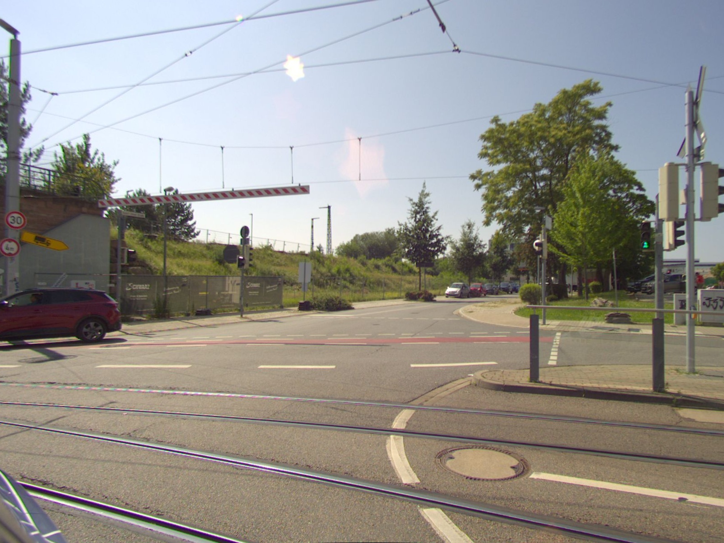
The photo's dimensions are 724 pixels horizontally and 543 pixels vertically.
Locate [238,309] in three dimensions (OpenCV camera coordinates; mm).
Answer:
(-6977, 2094, 25848)

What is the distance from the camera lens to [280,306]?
94.7 ft

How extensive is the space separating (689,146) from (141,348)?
474 inches

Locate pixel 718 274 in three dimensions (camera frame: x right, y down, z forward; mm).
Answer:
(57712, 523, 71686)

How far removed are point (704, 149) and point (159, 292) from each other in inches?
819

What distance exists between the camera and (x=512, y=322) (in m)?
16.5

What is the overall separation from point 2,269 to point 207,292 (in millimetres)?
8341

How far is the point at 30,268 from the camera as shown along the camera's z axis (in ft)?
65.3

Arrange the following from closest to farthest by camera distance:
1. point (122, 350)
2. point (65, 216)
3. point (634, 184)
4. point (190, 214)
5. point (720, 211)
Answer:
1. point (720, 211)
2. point (122, 350)
3. point (65, 216)
4. point (634, 184)
5. point (190, 214)

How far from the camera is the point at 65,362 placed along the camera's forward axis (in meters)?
8.99

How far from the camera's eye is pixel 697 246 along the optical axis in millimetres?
6837

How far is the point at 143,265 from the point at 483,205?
23599 mm

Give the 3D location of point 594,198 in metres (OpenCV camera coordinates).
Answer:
(12.74, -3.87, 24.39)

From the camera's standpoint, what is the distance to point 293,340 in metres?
12.7

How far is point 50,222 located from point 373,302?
22753mm

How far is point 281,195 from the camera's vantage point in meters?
13.7

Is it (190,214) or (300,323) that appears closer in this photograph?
(300,323)

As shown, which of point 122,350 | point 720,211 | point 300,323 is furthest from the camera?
point 300,323

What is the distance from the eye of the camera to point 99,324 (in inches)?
525

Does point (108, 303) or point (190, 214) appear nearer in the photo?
point (108, 303)

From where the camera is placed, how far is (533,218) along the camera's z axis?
31677 millimetres

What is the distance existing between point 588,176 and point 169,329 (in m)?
21.1

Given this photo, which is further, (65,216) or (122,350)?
(65,216)
